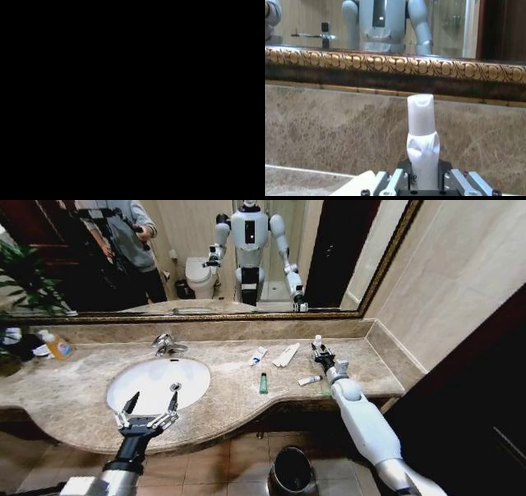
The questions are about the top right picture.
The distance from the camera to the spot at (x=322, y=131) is 0.39 meters.
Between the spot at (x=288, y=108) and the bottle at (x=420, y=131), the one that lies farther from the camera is the spot at (x=288, y=108).
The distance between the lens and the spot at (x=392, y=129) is 0.36 meters.
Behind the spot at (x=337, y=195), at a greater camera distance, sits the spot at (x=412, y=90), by 0.10 meters.
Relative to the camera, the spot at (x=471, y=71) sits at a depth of 0.32 meters.
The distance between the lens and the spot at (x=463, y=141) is 0.34 meters.
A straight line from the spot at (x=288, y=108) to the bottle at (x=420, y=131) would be 0.30 meters long.
